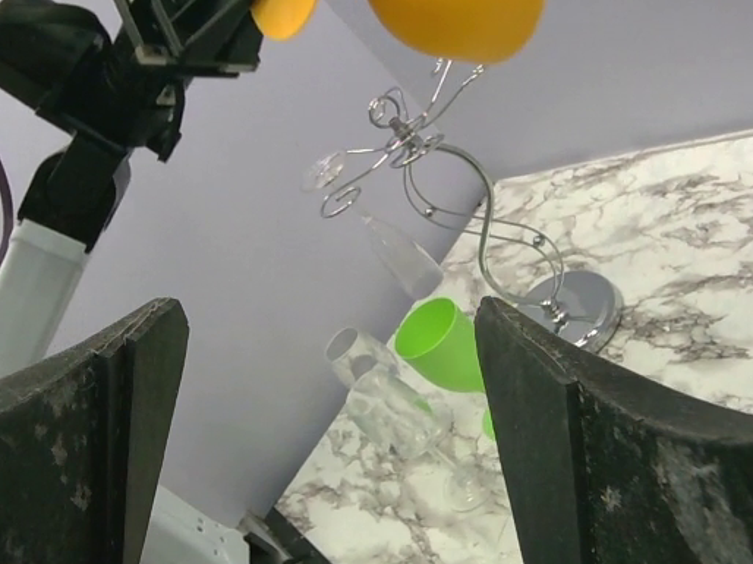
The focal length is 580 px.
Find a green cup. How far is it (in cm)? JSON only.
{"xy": [435, 340], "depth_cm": 63.9}
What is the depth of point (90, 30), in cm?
39.3
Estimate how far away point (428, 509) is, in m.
0.659
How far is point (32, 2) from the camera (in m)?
0.379
